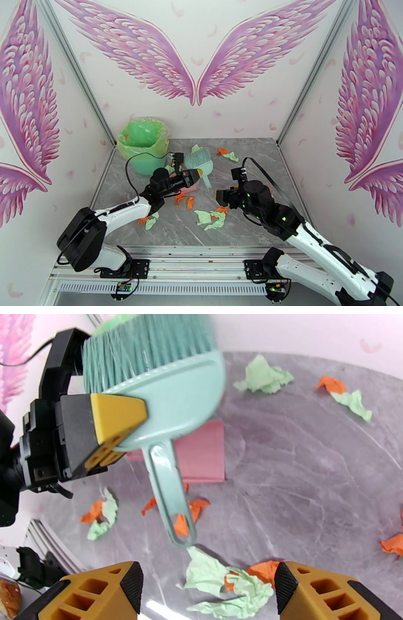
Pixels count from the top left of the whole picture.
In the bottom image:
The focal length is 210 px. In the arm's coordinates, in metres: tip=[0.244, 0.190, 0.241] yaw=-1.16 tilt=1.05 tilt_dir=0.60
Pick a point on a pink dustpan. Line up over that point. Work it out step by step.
Pink dustpan: at (202, 452)
Where the gripper would land: (258, 577)
Offset right in the picture ~ -0.089 m
Offset up in the picture ~ 0.243 m
Picture right, in the arm's axes = (cos(yaw), sin(yaw)) = (cos(-1.16), sin(-1.16)) = (0.399, -0.917)
Picture up, in the arm's axes = (-sin(yaw), cos(yaw)) = (0.917, 0.399)
Move = offset right * picture right + offset up * picture up = -0.089 * (0.399, -0.917) + 0.243 * (0.917, 0.399) = (0.187, 0.179) m
Target = tip + move = (0.244, 0.190) + (0.187, 0.179) = (0.431, 0.369) m
Length of the move = sqrt(0.187**2 + 0.179**2) = 0.259 m
Lined up before moving (within 0.02 m)? 0.259 >= 0.02, so no
